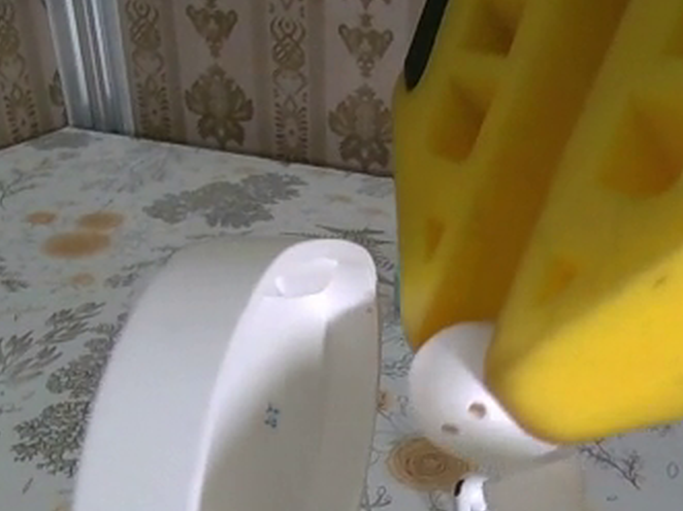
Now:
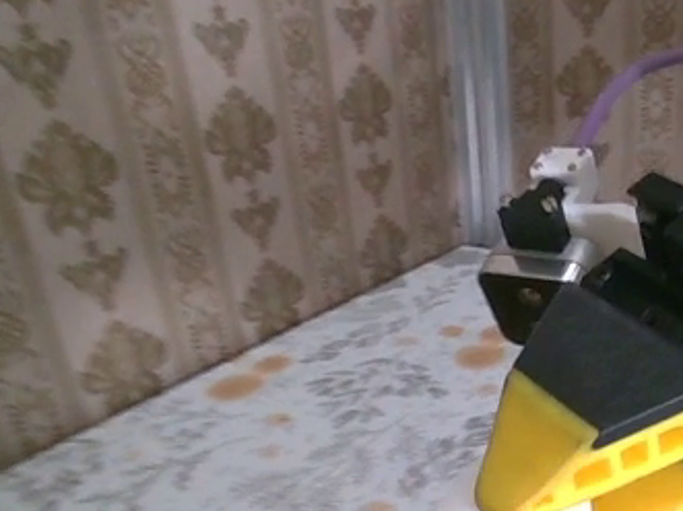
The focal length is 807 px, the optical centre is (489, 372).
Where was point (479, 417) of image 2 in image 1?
[69, 310]
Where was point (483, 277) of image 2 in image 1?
moved
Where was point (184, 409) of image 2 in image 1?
out of view
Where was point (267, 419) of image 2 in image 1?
out of view
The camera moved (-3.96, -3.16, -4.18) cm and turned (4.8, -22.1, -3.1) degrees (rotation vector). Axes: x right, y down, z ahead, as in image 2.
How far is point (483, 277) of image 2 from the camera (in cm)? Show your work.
Same point in image 1: it moved, so can't triangulate
Depth by eye ≈ 29.1 cm
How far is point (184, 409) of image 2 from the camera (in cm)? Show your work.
Same point in image 1: out of view, so can't triangulate
Depth by eye ≈ 56.0 cm
